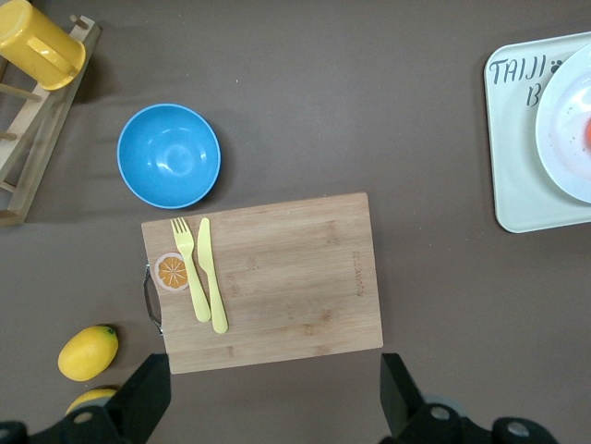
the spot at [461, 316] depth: 55.0 cm
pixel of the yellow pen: not in frame
